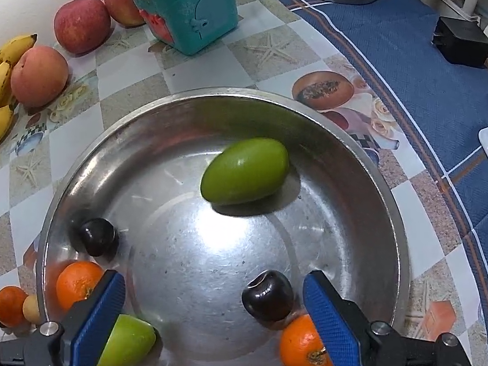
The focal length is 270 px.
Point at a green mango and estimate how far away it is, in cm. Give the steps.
Pixel: (251, 168)
Edge pixels: (201, 180), (289, 162)
Size in the image = √((289 - 201)² + (180 - 162)²) = 90 px
Real size ≈ 5.3 cm
Depth = focal length × real size / size in the image = 270 × 5.3 / 90 = 15.9 cm
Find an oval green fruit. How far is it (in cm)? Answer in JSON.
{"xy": [131, 339], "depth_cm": 14.0}
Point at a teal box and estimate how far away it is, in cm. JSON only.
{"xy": [195, 12], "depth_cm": 18.4}
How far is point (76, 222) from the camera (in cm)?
18.1
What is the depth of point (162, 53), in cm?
23.8
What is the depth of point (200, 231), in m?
0.177
